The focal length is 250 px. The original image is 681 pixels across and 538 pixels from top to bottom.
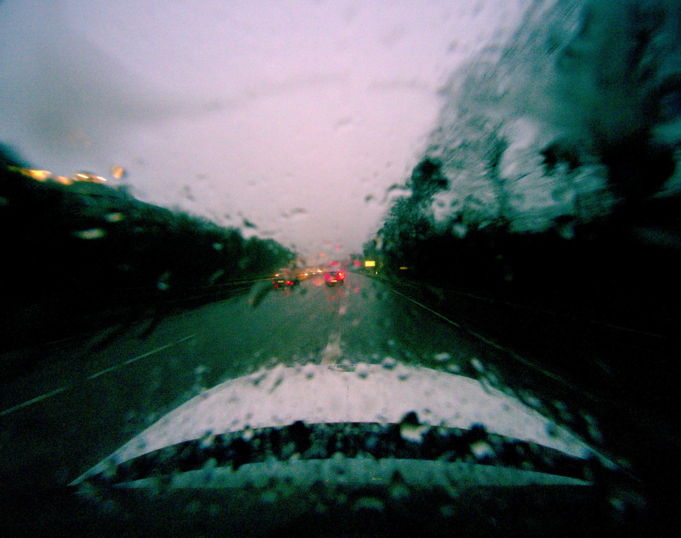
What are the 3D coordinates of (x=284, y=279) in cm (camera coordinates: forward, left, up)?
(2031, 481, -96)

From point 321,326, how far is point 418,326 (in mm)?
2636

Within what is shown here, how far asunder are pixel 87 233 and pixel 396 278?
132 ft

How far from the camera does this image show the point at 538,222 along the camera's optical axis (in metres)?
13.1

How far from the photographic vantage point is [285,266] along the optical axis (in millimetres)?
20349

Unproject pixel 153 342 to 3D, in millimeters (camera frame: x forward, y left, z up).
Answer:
(5918, 4449, -1732)

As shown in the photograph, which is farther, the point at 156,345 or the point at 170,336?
the point at 170,336

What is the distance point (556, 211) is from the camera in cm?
1225

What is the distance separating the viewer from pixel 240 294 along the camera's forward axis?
19.2 metres

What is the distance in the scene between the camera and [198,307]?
12665 mm

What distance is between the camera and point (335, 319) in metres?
7.74

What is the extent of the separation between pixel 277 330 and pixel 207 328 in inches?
84.0

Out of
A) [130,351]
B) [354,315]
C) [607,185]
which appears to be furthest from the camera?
[607,185]

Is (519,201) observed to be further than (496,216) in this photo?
No

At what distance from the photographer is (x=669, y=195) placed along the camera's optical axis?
12.2m

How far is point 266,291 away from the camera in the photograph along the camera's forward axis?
20147mm

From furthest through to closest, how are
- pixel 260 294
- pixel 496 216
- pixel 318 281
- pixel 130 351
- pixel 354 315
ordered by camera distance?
pixel 318 281 → pixel 260 294 → pixel 496 216 → pixel 354 315 → pixel 130 351

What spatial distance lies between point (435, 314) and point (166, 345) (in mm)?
7584

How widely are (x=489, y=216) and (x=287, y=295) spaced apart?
15.2 metres

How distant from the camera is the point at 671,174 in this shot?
13433 millimetres

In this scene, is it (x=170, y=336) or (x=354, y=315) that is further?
(x=354, y=315)

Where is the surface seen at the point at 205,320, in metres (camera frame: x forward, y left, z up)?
(8.52, 4.66, -1.74)

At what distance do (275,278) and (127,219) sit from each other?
1085 inches
